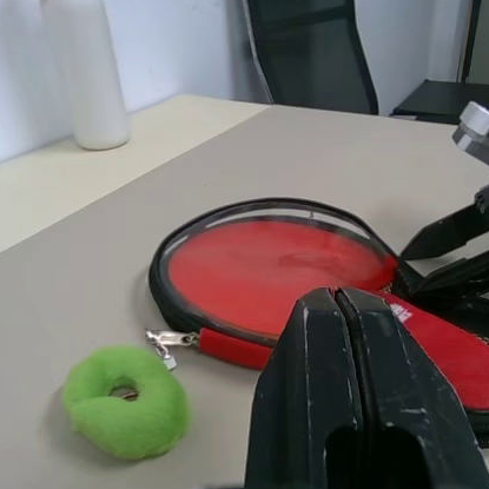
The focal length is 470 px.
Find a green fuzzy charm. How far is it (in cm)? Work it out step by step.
Location: (139, 425)
Endpoints: (86, 436), (168, 370)
Apparent span = sqrt((168 - 86)**2 + (436 - 370)**2) = 105 px
Physical span ~ 5.1 cm
Depth = focal length * physical span / apparent span = 470 * 5.1 / 105 = 22.8 cm
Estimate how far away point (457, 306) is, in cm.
30.7
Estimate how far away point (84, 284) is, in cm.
35.1
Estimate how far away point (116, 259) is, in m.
0.380
